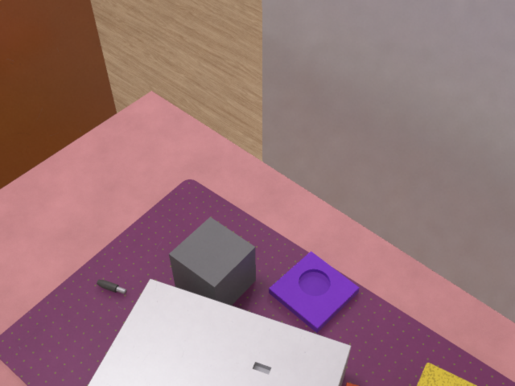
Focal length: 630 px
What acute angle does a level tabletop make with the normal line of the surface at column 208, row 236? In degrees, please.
90°

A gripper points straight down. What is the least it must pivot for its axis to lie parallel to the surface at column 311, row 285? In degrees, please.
90°

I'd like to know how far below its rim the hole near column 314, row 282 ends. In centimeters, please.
0.5 cm

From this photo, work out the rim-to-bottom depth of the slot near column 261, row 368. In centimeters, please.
0.7 cm

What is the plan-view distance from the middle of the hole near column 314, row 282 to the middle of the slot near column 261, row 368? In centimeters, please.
13.1 cm

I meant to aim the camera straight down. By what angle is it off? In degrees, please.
41°

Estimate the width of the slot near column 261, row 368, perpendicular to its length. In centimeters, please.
0.7 cm

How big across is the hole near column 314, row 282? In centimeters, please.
3.3 cm

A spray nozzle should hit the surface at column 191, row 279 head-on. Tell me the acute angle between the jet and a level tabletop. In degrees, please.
0°

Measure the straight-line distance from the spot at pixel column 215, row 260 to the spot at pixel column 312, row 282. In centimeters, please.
11.5 cm

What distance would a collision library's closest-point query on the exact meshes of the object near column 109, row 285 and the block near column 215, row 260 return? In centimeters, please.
5.0 cm

